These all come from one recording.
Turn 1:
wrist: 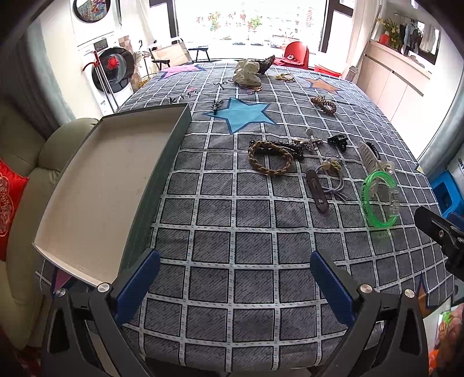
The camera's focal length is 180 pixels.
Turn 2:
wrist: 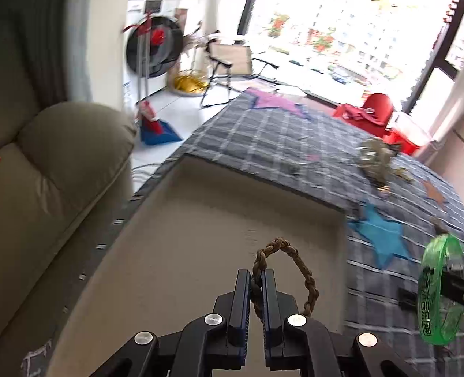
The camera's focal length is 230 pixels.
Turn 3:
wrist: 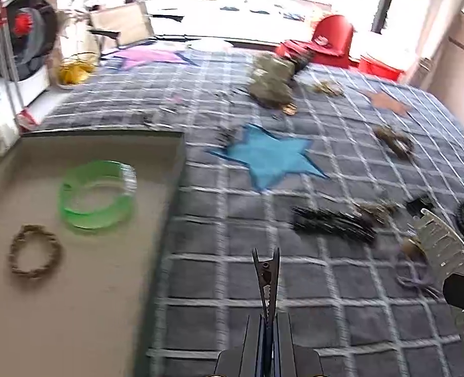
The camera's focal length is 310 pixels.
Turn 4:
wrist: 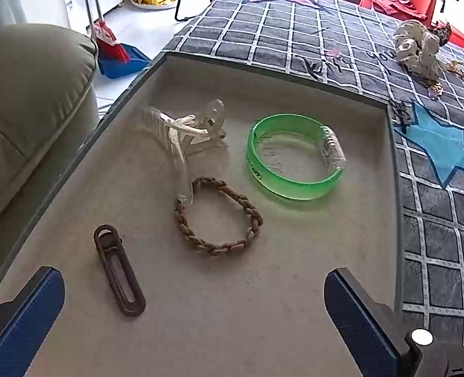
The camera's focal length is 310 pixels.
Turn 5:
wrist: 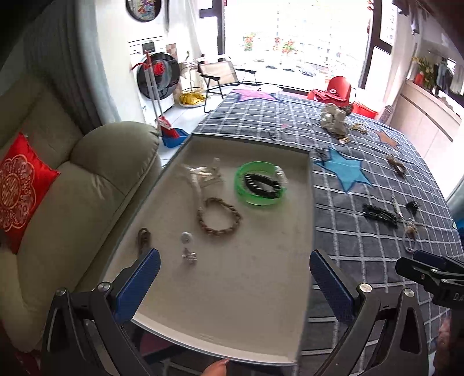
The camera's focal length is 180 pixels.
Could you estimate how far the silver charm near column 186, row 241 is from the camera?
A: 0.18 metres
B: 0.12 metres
A: 0.18 metres

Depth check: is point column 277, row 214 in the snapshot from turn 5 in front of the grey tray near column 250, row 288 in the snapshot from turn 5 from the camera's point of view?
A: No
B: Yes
A: No

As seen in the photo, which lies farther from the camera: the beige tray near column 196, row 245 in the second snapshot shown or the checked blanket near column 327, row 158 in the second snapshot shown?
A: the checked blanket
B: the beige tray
A: the checked blanket

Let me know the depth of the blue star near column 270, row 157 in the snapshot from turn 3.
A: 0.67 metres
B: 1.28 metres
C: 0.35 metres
C: 0.35 metres

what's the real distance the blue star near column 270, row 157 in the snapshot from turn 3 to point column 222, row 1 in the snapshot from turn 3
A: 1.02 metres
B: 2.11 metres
B: 2.11 metres

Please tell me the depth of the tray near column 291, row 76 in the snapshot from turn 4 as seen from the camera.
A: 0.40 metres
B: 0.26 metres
B: 0.26 metres

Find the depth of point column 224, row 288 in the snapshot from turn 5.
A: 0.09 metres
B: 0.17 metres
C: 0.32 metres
B: 0.17 metres

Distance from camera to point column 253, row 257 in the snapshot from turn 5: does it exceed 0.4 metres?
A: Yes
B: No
B: No

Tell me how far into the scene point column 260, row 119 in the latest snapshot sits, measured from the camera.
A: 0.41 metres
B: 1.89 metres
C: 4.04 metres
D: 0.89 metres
A: 0.41 metres

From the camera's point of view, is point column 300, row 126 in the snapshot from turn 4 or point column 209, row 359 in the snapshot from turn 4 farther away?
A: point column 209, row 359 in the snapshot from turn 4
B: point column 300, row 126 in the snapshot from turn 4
B: point column 300, row 126 in the snapshot from turn 4

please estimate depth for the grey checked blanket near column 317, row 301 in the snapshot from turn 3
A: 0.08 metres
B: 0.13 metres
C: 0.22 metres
C: 0.22 metres

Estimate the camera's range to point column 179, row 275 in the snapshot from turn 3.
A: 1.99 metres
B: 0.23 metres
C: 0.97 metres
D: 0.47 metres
B: 0.23 metres

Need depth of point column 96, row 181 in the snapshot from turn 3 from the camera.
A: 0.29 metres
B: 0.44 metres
A: 0.29 metres

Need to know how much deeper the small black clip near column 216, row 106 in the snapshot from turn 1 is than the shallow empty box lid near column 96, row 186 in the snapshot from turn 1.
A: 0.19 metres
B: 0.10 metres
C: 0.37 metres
B: 0.10 metres

